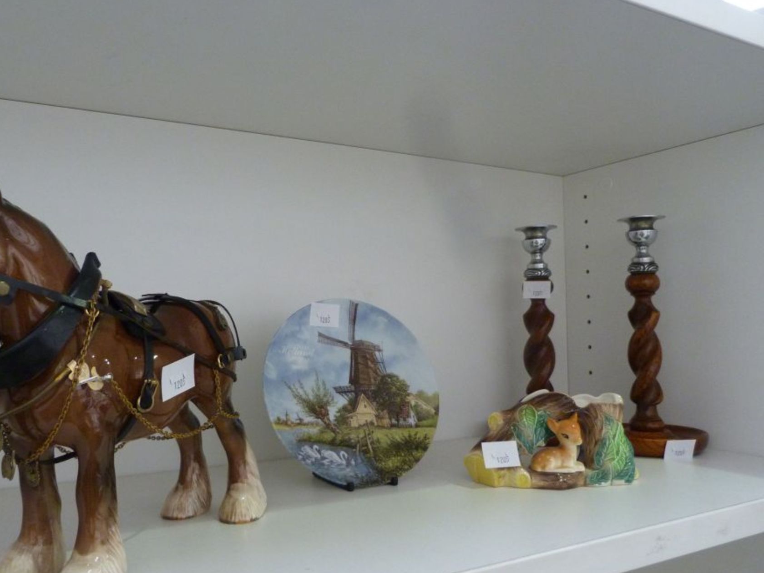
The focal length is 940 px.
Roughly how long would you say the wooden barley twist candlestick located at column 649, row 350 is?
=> ~28.6 cm
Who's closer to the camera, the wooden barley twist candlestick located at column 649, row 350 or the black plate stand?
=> the black plate stand
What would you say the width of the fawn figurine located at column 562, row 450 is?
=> ~4.6 cm
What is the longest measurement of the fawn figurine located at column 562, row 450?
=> ~6.7 cm
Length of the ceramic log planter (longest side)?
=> ~16.9 cm
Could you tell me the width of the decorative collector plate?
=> ~20.2 cm
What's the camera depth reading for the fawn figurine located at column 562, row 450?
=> ~96.9 cm
